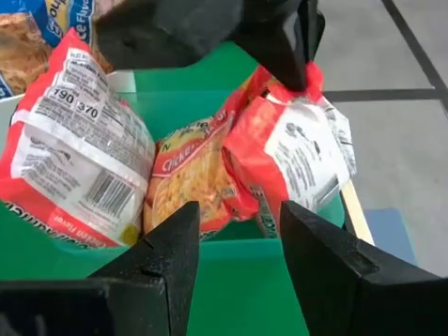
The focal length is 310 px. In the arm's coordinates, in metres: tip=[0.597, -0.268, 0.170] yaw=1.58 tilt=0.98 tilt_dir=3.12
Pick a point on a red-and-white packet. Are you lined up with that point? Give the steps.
Red-and-white packet: at (296, 147)
Spot straight below the gripper: (224, 305)
Error right in the image ≈ 0.027 m
Error up in the image ≈ 0.046 m
Image right, in the arm's axes = (cos(yaw), sin(yaw)) = (cos(1.58), sin(1.58)) = (-0.009, 1.000)
Image up, in the arm's axes = (-sin(yaw), cos(yaw)) = (-1.000, -0.009)
Move = error right · image right + error up · image up = 0.027 · (-0.009, 1.000) + 0.046 · (-1.000, -0.009) = (-0.046, 0.027) m
New position = tip + move = (0.597, -0.268) + (-0.046, 0.027) = (0.551, -0.241) m
Length of the move = √((-0.046)² + 0.027²) = 0.053 m
Lined up (within 0.02 m)? 0.053 ≥ 0.02, so no
